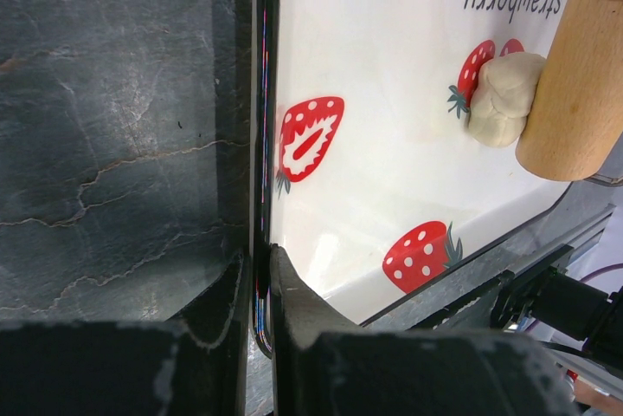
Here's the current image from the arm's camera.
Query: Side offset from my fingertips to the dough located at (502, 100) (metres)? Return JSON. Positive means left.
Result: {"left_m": -0.124}
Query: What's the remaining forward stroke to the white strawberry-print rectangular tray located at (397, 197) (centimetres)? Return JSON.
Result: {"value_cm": 5.2}
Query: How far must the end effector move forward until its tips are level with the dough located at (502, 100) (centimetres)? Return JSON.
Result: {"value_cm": 8.3}
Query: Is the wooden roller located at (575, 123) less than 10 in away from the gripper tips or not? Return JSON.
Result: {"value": true}
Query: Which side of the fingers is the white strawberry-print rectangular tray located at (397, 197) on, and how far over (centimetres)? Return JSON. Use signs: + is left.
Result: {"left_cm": -7.3}
